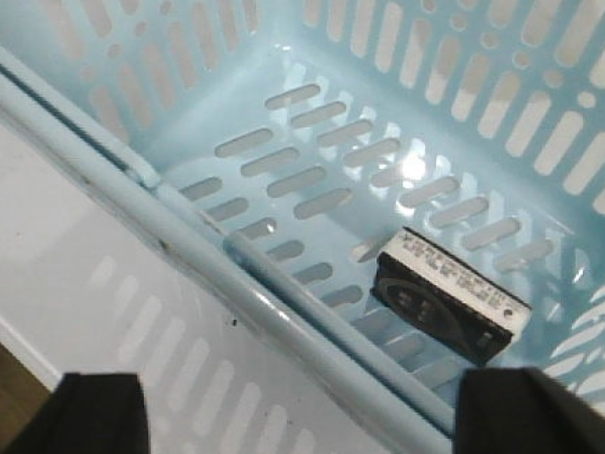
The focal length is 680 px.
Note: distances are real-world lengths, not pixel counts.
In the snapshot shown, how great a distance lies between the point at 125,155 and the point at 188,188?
0.641 feet

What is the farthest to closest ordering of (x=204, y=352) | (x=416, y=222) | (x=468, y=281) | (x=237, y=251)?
(x=416, y=222) > (x=204, y=352) > (x=468, y=281) > (x=237, y=251)

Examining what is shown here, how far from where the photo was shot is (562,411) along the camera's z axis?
9.5 centimetres

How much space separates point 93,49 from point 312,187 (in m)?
0.148

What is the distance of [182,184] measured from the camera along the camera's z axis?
0.414 metres

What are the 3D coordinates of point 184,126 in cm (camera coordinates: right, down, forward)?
(-7.4, -6.3, 42.7)

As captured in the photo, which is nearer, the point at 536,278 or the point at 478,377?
the point at 478,377

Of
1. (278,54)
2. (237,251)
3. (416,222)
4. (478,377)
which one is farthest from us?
(278,54)

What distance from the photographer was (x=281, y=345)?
0.652 ft

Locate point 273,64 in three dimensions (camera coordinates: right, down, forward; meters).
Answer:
(-0.019, -0.108, 0.454)

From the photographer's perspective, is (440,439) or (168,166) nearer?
(440,439)

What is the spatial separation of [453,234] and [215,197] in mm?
143

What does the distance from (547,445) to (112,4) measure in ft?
0.996

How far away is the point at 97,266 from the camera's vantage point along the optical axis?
15.82 inches

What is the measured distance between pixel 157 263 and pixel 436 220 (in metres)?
0.168

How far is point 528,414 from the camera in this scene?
0.099 meters

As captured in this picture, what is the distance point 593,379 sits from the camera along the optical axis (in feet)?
0.862

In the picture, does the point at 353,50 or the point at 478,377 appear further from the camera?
the point at 353,50

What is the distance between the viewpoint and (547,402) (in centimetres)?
10.0

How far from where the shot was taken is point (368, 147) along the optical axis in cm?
42.8

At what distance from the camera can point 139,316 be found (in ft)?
1.277

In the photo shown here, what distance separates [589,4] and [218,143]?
0.724ft

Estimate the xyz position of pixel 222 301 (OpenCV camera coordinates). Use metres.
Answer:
(-0.025, 0.023, 0.209)
